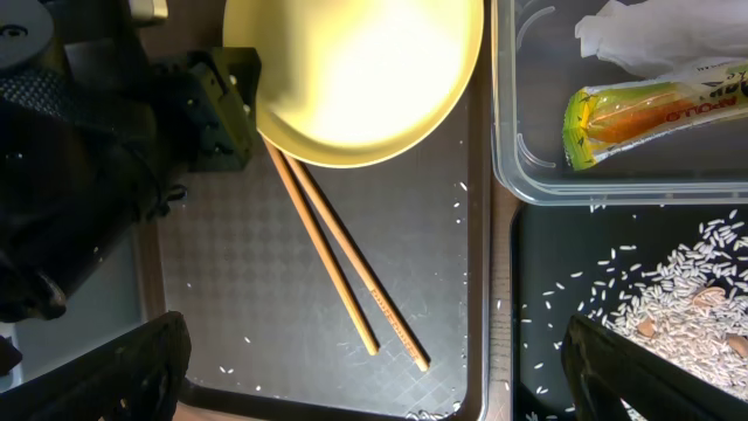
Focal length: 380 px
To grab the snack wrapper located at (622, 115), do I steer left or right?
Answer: right
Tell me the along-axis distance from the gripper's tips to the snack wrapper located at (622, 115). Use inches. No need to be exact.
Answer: 6
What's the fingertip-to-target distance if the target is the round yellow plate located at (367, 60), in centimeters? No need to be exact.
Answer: 22
